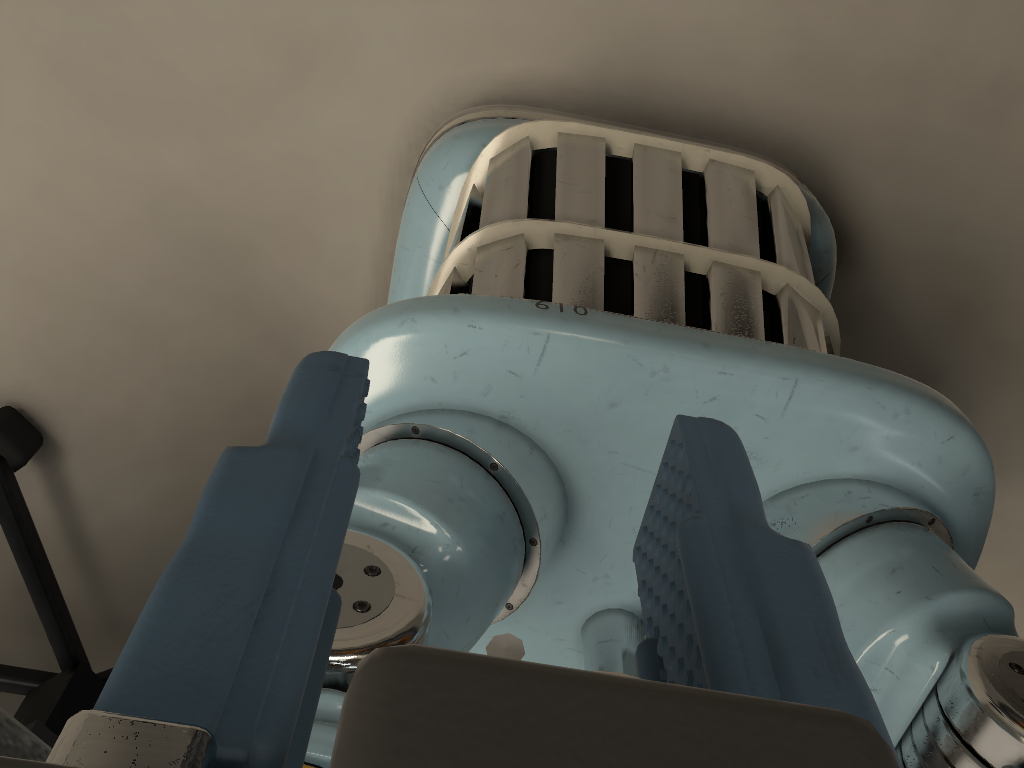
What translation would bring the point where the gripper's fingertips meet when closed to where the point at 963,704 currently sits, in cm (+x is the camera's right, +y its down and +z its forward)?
(25.1, 16.5, 38.4)

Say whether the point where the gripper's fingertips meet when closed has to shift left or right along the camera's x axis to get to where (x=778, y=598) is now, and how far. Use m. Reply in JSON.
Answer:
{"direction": "right", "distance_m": 0.032}

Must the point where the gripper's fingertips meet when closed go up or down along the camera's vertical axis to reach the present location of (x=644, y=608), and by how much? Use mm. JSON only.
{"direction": "down", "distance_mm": 23}

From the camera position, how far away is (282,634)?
0.317 feet

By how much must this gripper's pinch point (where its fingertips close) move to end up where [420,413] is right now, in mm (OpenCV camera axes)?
(-60, 8, 493)

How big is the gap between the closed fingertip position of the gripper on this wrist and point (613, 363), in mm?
495

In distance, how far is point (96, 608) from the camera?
138.5 centimetres

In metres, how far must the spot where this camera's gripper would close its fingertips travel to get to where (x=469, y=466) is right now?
0.466

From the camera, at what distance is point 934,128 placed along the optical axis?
3.510ft

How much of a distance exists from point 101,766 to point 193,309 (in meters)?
1.157

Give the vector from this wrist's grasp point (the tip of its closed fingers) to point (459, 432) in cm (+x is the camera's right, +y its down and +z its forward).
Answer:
(-3.3, 1.9, 47.3)

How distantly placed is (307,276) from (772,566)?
1079mm

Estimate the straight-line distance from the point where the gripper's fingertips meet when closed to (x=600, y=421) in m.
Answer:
0.509

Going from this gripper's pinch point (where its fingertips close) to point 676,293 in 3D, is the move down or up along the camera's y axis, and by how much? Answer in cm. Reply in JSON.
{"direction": "up", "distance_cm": 8.5}

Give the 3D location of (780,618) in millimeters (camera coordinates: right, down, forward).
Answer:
(31, 27, 112)

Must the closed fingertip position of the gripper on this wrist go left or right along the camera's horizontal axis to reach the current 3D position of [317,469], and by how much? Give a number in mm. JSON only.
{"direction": "left", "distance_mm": 24}

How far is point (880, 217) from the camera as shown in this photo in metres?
1.116

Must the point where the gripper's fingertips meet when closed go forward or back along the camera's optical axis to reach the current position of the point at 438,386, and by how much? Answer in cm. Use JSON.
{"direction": "forward", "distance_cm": 49.1}

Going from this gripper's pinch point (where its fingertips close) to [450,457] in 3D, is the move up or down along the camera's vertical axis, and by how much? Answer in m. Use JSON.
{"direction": "down", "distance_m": 0.035}

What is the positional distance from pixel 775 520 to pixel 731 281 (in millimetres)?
229
